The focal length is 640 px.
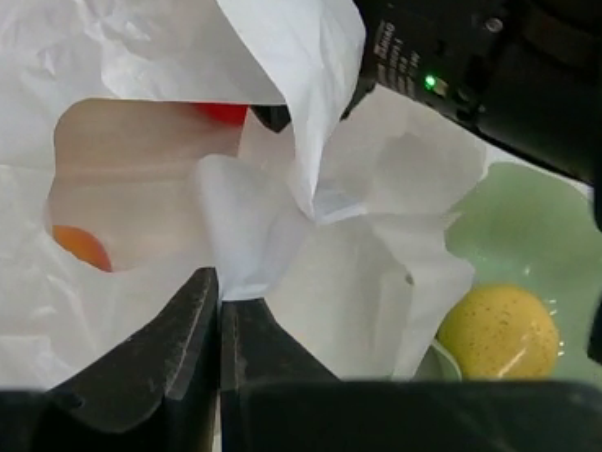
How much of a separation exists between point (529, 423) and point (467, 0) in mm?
203

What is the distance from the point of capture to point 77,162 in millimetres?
368

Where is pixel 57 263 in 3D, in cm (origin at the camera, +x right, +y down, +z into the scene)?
(-7.8, 1.2, 20.0)

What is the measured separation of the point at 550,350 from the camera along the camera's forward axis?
16.77 inches

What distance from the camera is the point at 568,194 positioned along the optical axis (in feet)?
1.622

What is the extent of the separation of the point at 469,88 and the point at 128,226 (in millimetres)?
220

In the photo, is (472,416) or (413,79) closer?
(472,416)

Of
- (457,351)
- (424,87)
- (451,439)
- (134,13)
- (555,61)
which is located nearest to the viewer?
(451,439)

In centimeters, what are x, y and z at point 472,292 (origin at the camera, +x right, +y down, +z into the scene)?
(11.3, 4.4, 43.5)

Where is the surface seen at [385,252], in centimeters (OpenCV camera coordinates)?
(4.0, 1.2, 31.2)

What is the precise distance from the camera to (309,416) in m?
0.033

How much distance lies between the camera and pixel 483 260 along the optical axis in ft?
1.612

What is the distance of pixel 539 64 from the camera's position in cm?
20.0

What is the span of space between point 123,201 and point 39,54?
19.7 cm

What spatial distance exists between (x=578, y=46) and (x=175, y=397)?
0.539ft

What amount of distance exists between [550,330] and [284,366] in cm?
38.3

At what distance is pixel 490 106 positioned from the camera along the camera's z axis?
0.215m

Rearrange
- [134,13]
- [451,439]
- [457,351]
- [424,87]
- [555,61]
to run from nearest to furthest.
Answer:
[451,439]
[134,13]
[555,61]
[424,87]
[457,351]

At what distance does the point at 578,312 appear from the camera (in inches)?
20.44

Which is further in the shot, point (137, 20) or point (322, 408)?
point (137, 20)

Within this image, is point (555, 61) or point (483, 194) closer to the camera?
point (555, 61)

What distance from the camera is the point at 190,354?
0.298 feet

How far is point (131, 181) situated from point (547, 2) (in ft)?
0.866
